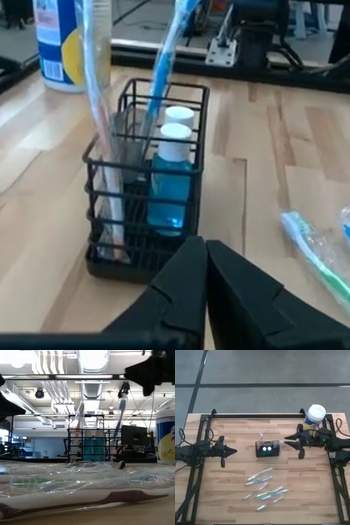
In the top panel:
the white toothbrush at pixel (92,71) / the point at (263,215) distance: 0.216 m.
the point at (262,228) / the point at (306,66) distance: 0.474 m.
the point at (105,155) / the point at (202,295) distance: 0.182 m.
the point at (53,72) / the point at (202,285) distance: 0.555 m.
depth reading for the point at (262,228): 0.347 m.
